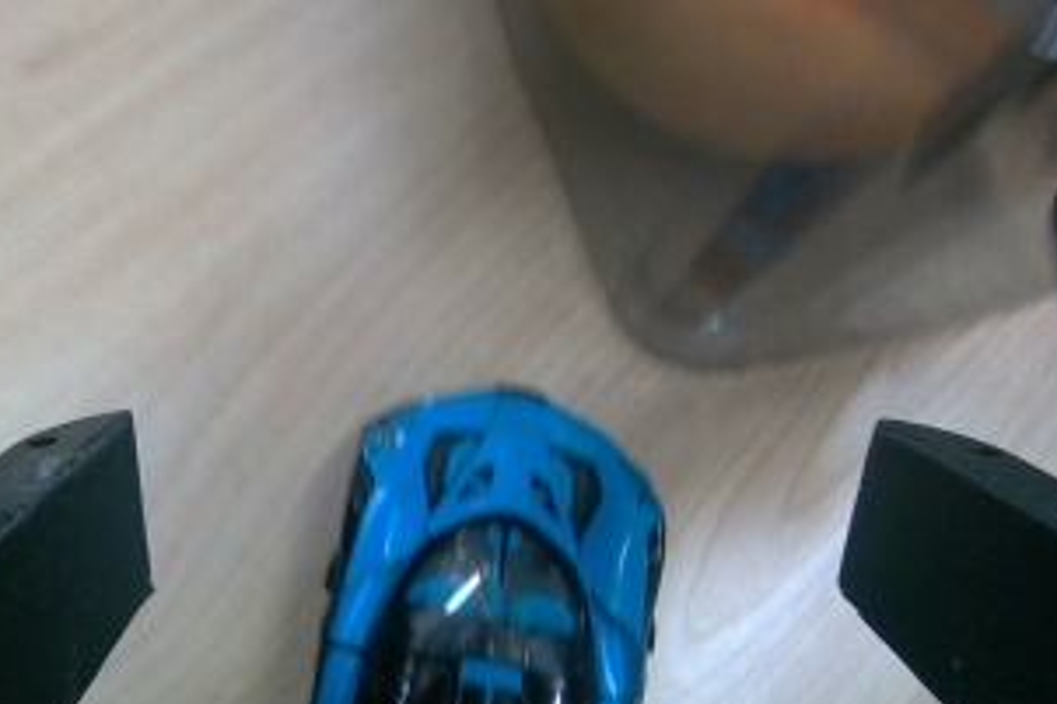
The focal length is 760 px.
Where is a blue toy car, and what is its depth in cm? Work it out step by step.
Position in the image: (484, 632)
Edge pixels: (334, 603), (645, 652)
Apparent span = √((645 − 334)² + (652 − 603)²) = 315 px
Real span ≈ 6.2 cm
Depth = focal length × real span ÷ apparent span = 760 × 6.2 ÷ 315 = 15.0 cm
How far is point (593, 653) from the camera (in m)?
0.147
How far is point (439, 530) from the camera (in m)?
0.152
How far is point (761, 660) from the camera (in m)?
0.175
